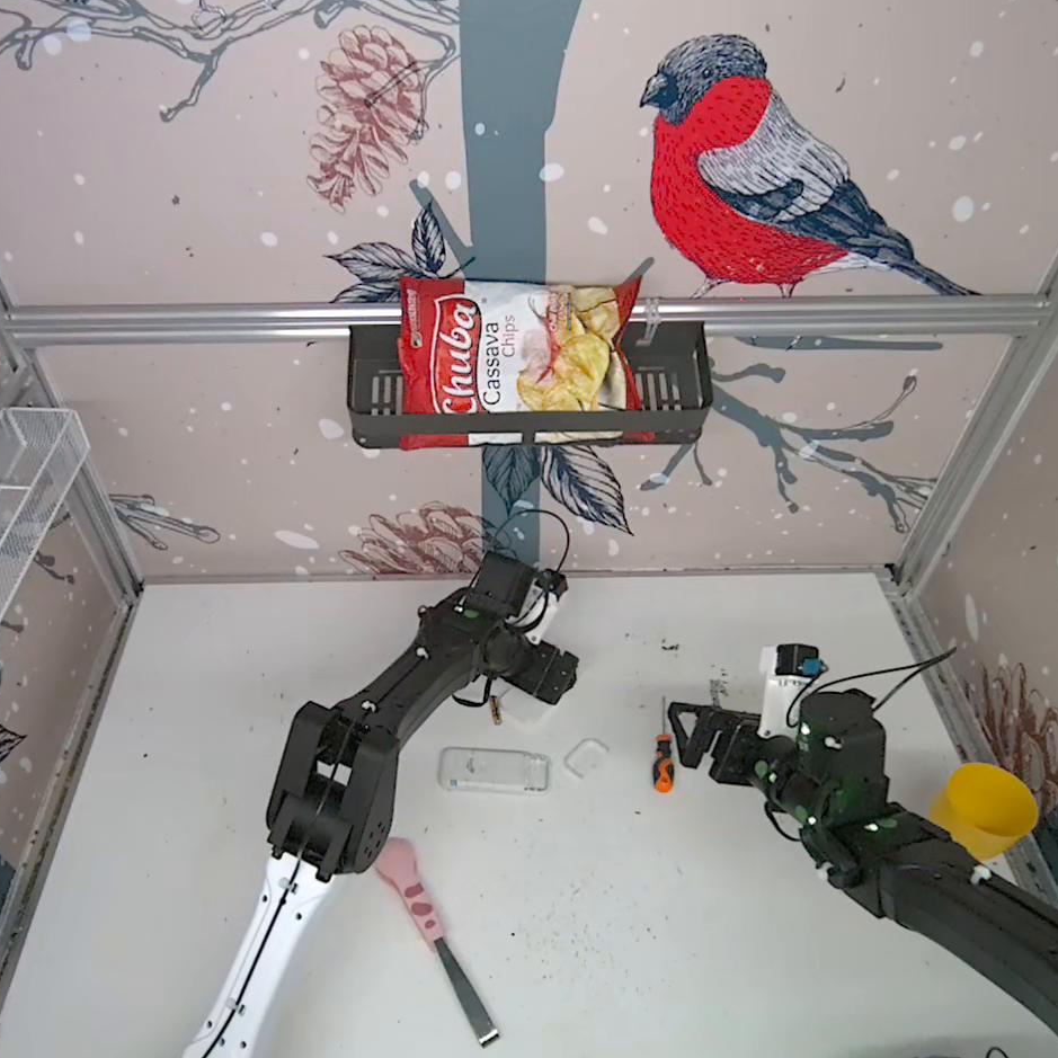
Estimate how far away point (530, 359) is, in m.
0.887
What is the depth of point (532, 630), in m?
0.967
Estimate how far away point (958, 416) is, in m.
1.072
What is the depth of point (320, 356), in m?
1.019
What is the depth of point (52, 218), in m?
0.884
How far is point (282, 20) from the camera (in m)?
0.772
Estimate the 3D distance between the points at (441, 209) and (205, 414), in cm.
40.5
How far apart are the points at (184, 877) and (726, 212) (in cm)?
96.0
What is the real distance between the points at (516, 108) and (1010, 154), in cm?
51.8
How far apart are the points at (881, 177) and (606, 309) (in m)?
0.317
